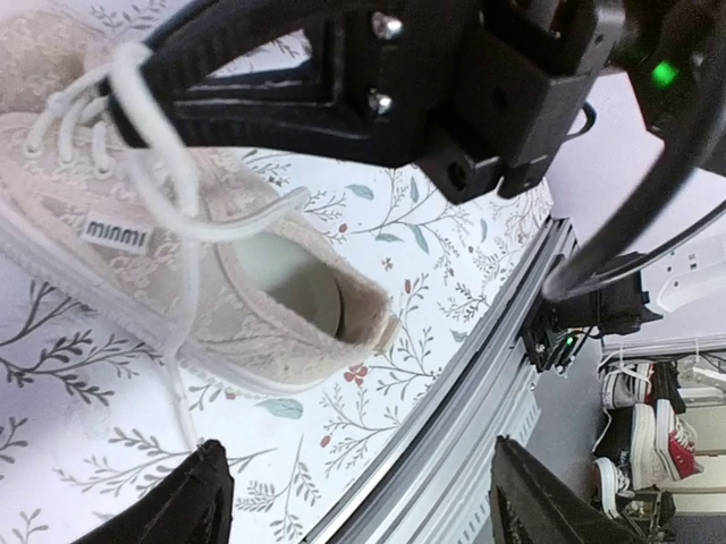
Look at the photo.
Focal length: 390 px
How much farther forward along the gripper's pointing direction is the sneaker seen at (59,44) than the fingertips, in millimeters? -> About 71 millimeters.
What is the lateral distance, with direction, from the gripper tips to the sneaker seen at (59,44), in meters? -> 0.122 meters to the left.
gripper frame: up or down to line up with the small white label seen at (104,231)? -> Up.
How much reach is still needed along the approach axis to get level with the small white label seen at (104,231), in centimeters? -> About 3.9 centimeters.
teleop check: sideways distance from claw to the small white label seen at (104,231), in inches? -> 3.3 inches to the left.
